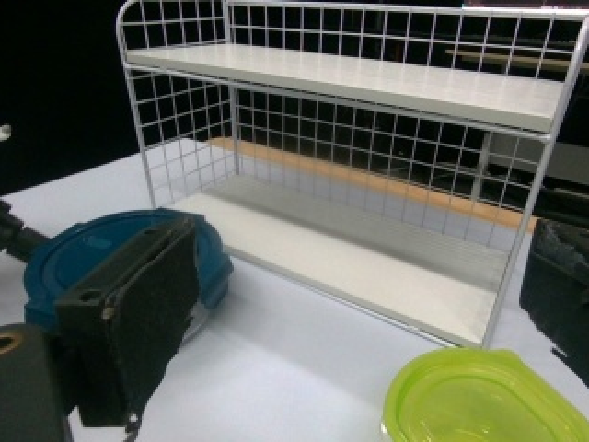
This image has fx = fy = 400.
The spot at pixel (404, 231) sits 46.6 centimetres from the camera.
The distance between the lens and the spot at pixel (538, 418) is 20.8 centimetres.
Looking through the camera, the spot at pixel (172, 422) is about 27.6 centimetres away.
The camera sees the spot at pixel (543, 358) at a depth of 31.5 centimetres.
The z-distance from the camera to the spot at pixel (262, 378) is 30.6 centimetres.
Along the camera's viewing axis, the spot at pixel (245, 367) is 31.6 centimetres out.
